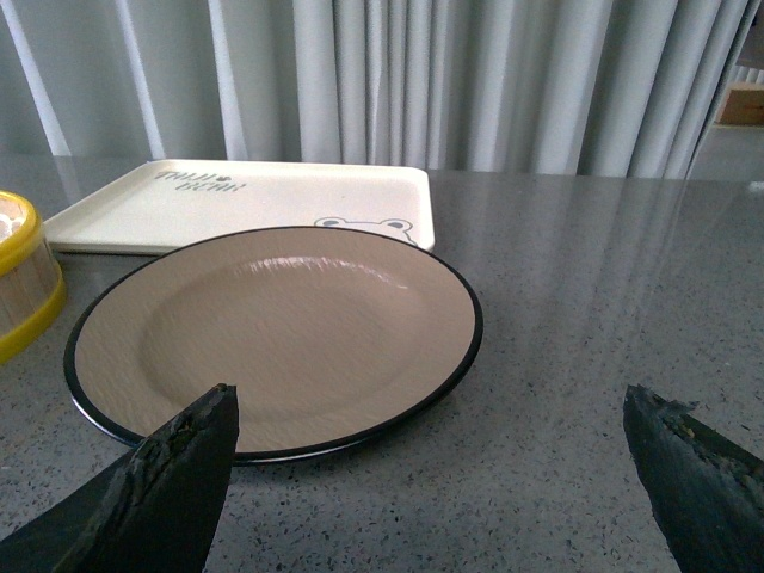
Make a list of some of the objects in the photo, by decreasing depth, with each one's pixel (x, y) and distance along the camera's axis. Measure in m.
- white curtain: [601, 87], 0.646 m
- cream rectangular tray: [159, 207], 0.544 m
- yellow cylindrical container: [32, 289], 0.324 m
- beige plate with black rim: [327, 339], 0.298 m

